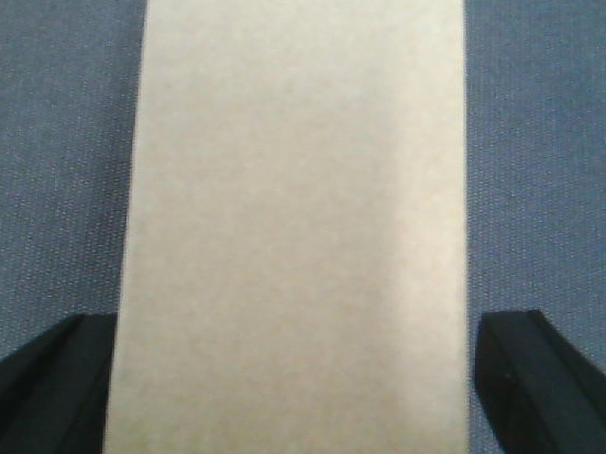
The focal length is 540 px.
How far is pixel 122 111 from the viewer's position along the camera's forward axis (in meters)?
0.23

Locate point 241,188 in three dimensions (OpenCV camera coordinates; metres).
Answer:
(-0.010, -0.006, 0.090)

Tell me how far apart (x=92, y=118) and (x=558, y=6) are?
0.22m

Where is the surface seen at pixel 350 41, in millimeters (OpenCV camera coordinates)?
(8, -33, 94)

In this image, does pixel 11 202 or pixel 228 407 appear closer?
pixel 228 407

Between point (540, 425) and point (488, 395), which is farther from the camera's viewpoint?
point (488, 395)

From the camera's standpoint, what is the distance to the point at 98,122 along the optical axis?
0.763 ft

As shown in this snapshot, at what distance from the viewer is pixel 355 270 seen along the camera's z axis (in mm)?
87

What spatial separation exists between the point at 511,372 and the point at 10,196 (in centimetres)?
21.1

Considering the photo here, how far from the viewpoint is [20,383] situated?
3.22 inches

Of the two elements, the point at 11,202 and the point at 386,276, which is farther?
the point at 11,202

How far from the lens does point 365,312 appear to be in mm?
86

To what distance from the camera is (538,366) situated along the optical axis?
0.282 ft

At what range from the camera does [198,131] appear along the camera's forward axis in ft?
0.30

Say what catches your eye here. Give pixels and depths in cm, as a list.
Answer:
- grey cloth table [557, 117]: 25.3 cm
- package [293, 194]: 8.9 cm

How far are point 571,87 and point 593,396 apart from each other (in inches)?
8.47

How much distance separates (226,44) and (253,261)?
39 millimetres

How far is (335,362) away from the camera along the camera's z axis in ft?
0.28
